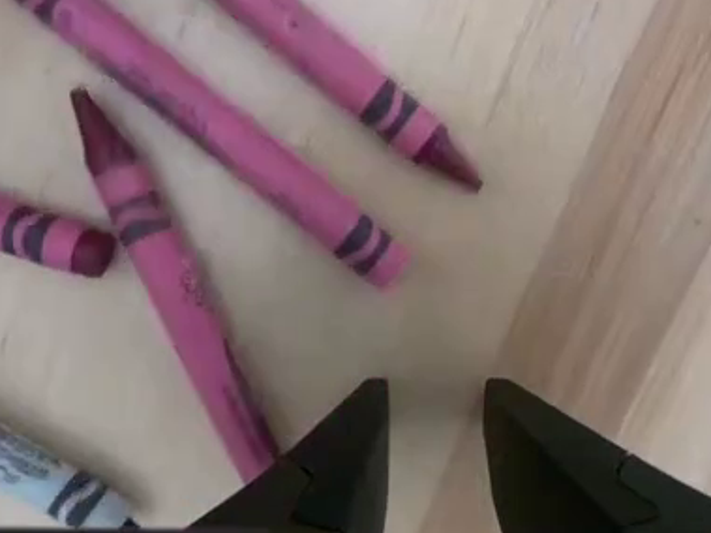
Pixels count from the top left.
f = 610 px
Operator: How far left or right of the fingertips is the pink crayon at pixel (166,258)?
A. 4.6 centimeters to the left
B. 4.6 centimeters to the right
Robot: A.
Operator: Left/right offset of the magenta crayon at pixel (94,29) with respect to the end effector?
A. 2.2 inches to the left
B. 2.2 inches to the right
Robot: A.
